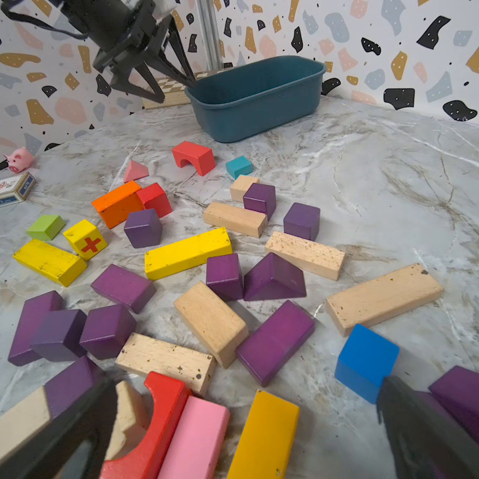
### Is this statement false or true: the purple bricks is not to the left of the blue cube @ (367, 360)?
false

### With x increasing rightward, is the step dx from the purple bricks to the image centre positive?
yes

### Lowering the maximum range of a depth filter until one of the pink bar @ (198, 434) or the purple bricks is dropped, which goes first?
the purple bricks

### As a shutter curtain closes across the frame starting from the left, which is hidden last, the blue cube @ (367, 360) or the pink bar @ (198, 434)?
the blue cube

### If you swept your eyes up from the bottom edge of the picture, which of the orange-yellow bar @ (265, 434) or the purple bricks would you come to first?
the orange-yellow bar

